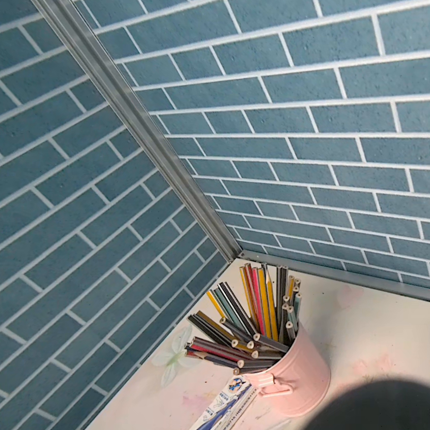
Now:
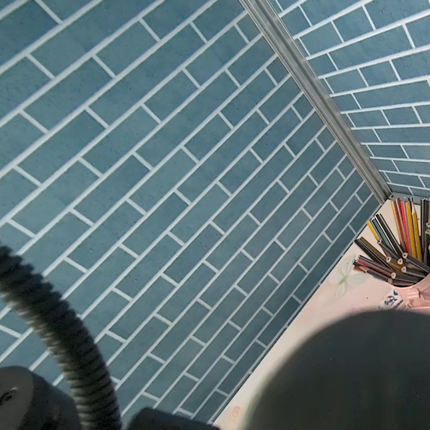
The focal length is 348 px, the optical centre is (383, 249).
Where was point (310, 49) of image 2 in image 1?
[139, 79]
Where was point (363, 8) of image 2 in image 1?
[211, 49]
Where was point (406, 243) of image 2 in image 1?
[258, 318]
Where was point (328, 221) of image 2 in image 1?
[155, 284]
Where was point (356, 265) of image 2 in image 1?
[190, 350]
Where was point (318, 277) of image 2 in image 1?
[137, 356]
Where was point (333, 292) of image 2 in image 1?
[158, 376]
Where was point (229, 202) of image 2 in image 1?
out of view
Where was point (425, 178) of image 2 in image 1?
[282, 237]
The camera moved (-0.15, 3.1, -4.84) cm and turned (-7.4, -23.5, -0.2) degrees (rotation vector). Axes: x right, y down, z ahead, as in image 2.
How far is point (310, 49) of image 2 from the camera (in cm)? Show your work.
Same point in image 1: (139, 79)
Lens distortion: small, but non-square pixels can throw off triangulation
Depth by eye ≈ 69.7 cm
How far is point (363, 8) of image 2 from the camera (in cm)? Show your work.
Same point in image 1: (211, 49)
Lens distortion: small, but non-square pixels can throw off triangulation
Depth by eye ≈ 52.7 cm
